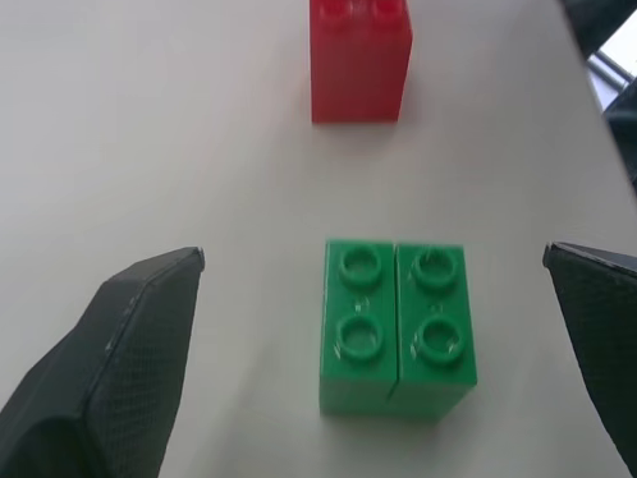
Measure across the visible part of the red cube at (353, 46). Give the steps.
True size ~ 3.2 cm
Opposite edges: (311, 47), (409, 46)
Apparent size = sqrt((409 - 311)**2 + (47 - 46)**2) = 98 px
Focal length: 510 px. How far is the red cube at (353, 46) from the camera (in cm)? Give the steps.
Depth = focal length * true size / apparent size = 510 * 3.2 / 98 = 16.7 cm
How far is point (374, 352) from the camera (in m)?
0.107
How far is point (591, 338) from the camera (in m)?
0.086
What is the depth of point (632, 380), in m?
0.075
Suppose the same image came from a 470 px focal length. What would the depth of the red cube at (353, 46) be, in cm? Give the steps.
Depth = focal length * true size / apparent size = 470 * 3.2 / 98 = 15.3 cm
